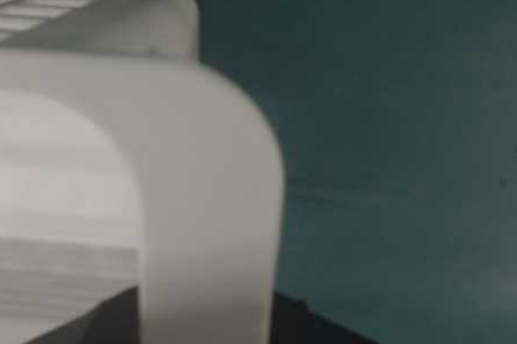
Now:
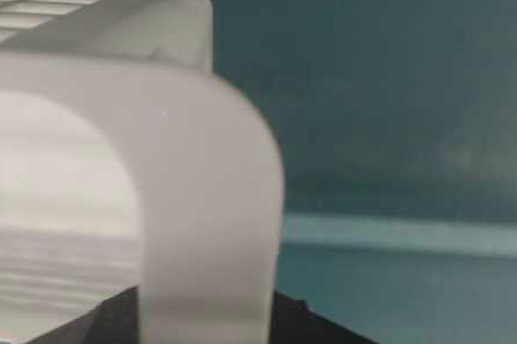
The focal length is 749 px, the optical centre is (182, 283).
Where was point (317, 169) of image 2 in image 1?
[332, 299]
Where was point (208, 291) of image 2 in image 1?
moved
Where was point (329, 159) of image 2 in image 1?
[348, 288]
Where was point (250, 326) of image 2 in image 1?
moved
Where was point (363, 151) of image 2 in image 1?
[388, 280]
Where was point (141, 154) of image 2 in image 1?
moved
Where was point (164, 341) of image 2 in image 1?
moved
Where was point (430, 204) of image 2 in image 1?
[466, 342]
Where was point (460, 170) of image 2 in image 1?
[504, 306]
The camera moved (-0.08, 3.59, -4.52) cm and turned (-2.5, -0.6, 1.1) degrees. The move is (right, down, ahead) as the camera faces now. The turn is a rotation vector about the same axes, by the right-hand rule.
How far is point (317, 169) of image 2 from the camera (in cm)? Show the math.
In image 1: (332, 299)
Lens distortion: small
Without the rotation = (332, 299) rotated by (2.5, 0.6, -1.1) degrees = (340, 263)
Parallax in y = 263 - 169 = 94 px
Pixels from centre = 263 - 283 = -20 px
Depth = (focal length · move down - pixels from centre · move ahead) / parallax = (749 · 3.59 - (-20) · (-4.52)) / 94 = (2688.91 - 90.4) / 94 = 2598.51 / 94 = 27.6 cm
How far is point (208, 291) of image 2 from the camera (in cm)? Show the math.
In image 1: it moved, so can't triangulate
Estimated depth ≈ 10.6 cm
